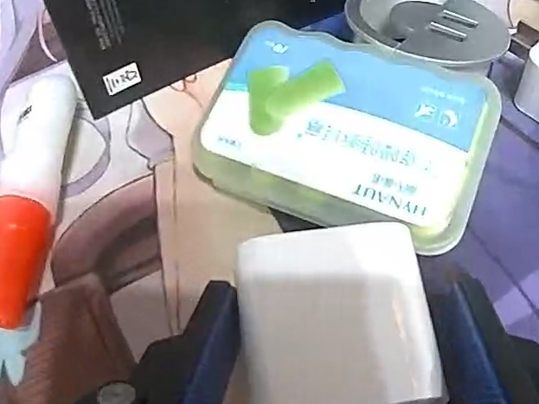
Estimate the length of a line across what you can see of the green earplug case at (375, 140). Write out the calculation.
Real span ≈ 7.8 cm
Edges: (217, 94), (482, 172)
Span in pixels = √((482 − 217)² + (172 − 94)²) = 276 px
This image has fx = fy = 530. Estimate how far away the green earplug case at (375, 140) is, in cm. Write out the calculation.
Depth = focal length × real span / span in pixels = 530 × 7.8 / 276 = 15.0 cm
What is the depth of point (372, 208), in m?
0.132
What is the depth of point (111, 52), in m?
0.160
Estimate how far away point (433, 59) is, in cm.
15.6
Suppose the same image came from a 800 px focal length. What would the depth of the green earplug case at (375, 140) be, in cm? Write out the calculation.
Depth = focal length × real span / span in pixels = 800 × 7.8 / 276 = 22.6 cm
